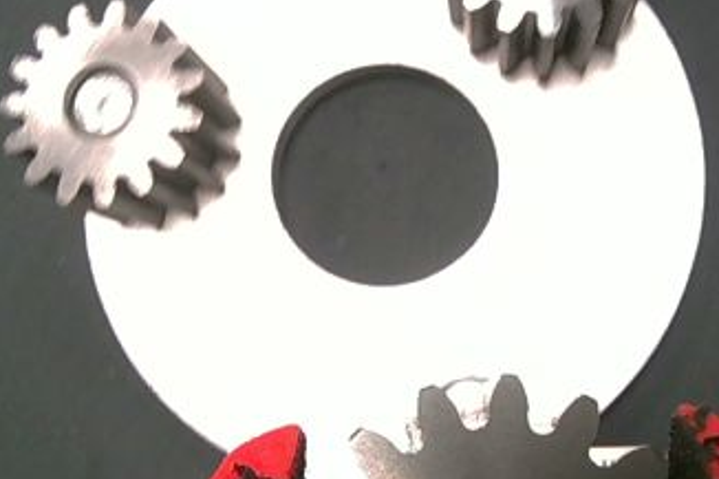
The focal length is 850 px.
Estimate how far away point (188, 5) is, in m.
0.19
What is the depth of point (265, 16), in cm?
19.2
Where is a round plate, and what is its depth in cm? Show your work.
Position in the image: (250, 338)
Opposite edges: (94, 269), (682, 75)
Span in pixels = sqrt((682 - 94)^2 + (269 - 75)^2) = 619 px
Actual span: about 13.5 cm
Depth = focal length * actual span / span in pixels = 850 * 13.5 / 619 = 18.5 cm
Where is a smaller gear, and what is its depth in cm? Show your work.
Position in the image: (126, 115)
Opposite edges: (19, 60), (223, 178)
Span in pixels = sqrt((223 - 19)^2 + (178 - 60)^2) = 236 px
Actual span: about 4.6 cm
Depth = focal length * actual span / span in pixels = 850 * 4.6 / 236 = 16.6 cm
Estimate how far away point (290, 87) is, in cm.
19.0
